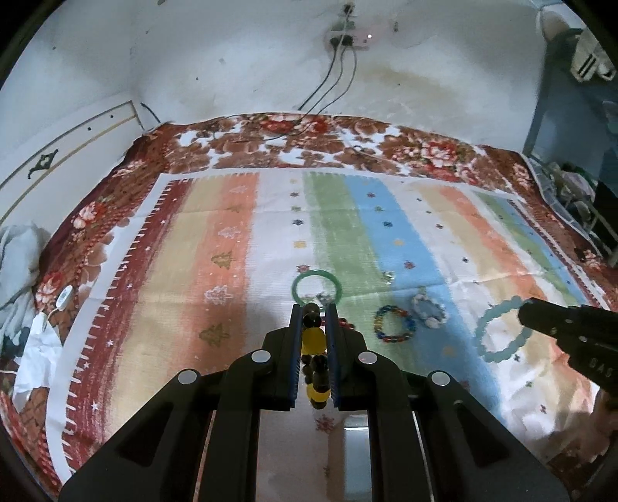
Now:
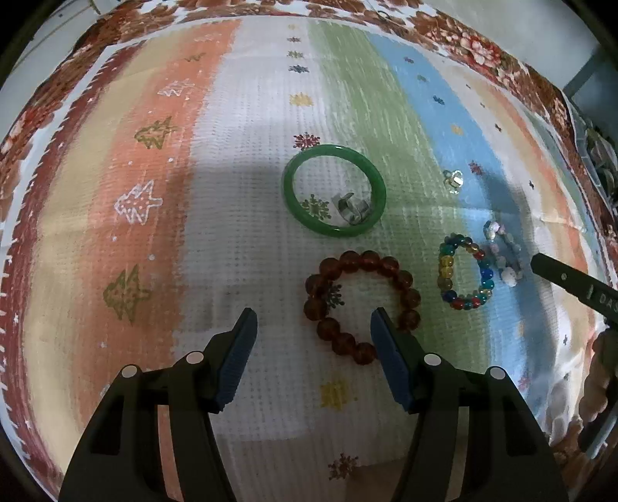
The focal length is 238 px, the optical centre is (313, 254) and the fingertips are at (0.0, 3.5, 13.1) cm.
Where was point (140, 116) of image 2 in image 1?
[211, 247]
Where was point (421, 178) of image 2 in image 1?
[366, 280]
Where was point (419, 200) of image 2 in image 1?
[363, 291]
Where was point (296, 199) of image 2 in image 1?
[298, 296]
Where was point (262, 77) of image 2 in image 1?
[279, 228]
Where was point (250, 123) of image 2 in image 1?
[275, 258]
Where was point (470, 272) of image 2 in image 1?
[396, 323]
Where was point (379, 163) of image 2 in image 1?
[341, 275]
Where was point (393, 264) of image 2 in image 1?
[344, 321]
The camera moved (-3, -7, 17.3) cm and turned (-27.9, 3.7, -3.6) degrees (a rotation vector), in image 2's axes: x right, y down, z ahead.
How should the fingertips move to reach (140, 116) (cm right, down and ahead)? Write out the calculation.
Same point in image 1: (211, 247)
Lens distortion: too large to triangulate
Estimated depth ≈ 15.8 cm
Right of the camera ≈ -17.0 cm
Down from the camera ≈ -13.7 cm
Offset = (right, down, depth) − fingertips = (-17.0, -13.7, 15.8) − (0.0, 3.5, 13.1) = (-17.0, -17.2, 2.7) cm
Between the fingers? no
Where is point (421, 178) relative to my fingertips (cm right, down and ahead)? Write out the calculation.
Same point in image 1: (366, 280)
Lens distortion: too large to triangulate
Estimated depth ≈ 18.5 cm
Right of the camera ≈ 9.5 cm
Down from the camera ≈ -6.7 cm
Offset = (right, down, depth) − fingertips = (9.5, -6.7, 18.5) − (0.0, 3.5, 13.1) = (9.5, -10.2, 5.4) cm
Between the fingers? no
